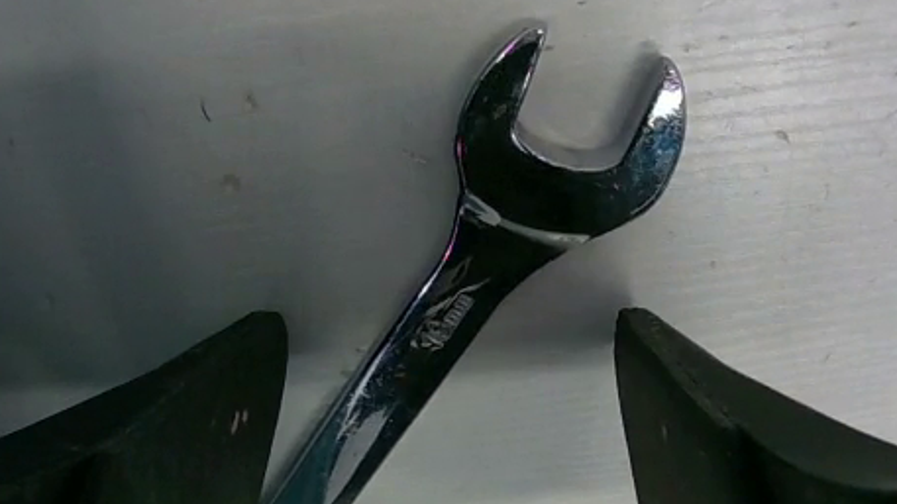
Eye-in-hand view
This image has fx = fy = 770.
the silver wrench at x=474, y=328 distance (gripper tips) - 0.7 cm
